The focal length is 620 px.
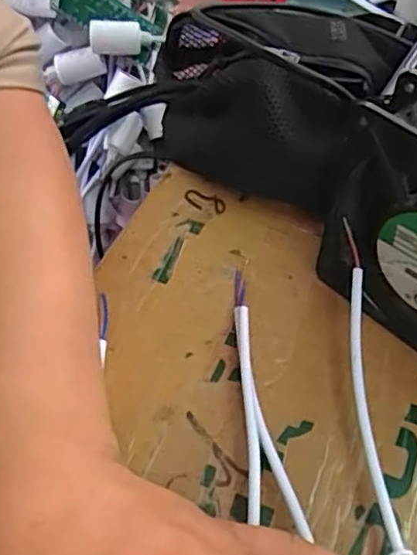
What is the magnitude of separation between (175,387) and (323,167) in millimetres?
153

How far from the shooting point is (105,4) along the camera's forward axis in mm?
583

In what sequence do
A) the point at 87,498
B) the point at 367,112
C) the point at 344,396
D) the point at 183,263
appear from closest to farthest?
1. the point at 87,498
2. the point at 367,112
3. the point at 344,396
4. the point at 183,263

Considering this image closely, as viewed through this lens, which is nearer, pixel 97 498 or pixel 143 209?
pixel 97 498

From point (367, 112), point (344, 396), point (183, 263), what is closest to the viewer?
point (367, 112)

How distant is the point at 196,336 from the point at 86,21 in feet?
1.269

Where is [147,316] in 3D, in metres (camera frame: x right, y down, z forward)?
(-0.032, 0.021, 0.335)

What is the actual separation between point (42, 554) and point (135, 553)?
29mm

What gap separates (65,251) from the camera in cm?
28.3

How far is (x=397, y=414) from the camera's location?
11.73 inches

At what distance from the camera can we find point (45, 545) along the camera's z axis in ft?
0.653

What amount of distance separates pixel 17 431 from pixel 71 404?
0.075 ft

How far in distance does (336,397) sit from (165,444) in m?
0.087

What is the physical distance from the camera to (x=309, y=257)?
35.7 centimetres

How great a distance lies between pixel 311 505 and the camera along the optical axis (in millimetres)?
271

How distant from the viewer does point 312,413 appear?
0.297 m

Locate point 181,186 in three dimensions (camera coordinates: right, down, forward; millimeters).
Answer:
(-16, -57, 395)

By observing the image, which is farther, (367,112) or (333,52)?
(333,52)

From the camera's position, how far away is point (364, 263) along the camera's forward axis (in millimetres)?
317

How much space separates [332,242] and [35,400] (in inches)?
7.00

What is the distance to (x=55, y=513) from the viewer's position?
20.8cm

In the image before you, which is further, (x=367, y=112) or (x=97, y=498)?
(x=367, y=112)

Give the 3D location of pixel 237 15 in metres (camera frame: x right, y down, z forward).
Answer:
(0.020, -0.171, 0.405)
